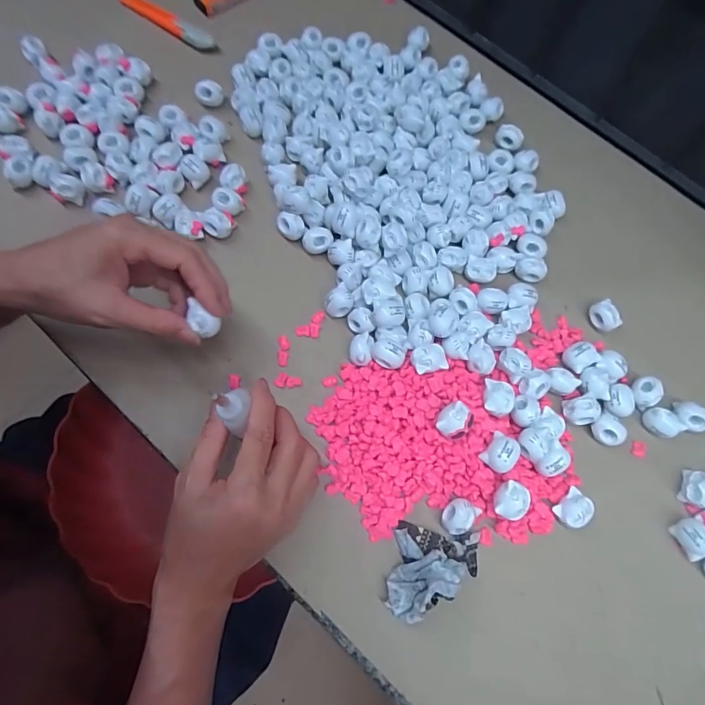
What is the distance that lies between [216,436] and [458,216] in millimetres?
266

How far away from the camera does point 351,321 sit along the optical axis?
35.2cm

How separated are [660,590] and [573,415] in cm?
13.5

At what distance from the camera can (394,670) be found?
0.289m

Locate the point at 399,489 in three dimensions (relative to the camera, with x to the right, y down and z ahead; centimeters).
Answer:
(3.5, 10.0, 31.7)

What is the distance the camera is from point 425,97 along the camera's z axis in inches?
16.57

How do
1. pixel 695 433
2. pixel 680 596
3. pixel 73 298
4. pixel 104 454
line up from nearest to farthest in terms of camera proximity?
pixel 73 298, pixel 680 596, pixel 695 433, pixel 104 454

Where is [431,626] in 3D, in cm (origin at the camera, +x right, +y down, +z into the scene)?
(5.5, 19.0, 30.1)

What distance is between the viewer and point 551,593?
1.021 feet

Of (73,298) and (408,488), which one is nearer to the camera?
(73,298)

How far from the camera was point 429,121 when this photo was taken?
412 mm

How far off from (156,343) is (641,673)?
423mm

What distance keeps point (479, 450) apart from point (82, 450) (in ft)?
1.170

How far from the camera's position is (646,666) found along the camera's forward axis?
0.969 feet

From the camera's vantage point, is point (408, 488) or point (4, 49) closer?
point (408, 488)

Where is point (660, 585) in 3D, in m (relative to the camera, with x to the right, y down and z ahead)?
(0.222, 0.168, 0.313)

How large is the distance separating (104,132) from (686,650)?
0.600 m

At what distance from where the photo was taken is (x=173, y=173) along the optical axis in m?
0.376

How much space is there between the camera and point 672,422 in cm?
33.8

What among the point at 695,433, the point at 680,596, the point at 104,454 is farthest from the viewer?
the point at 104,454

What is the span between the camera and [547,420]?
0.324 m

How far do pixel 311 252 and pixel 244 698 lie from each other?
3.108ft

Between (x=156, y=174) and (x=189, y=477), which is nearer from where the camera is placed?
(x=189, y=477)
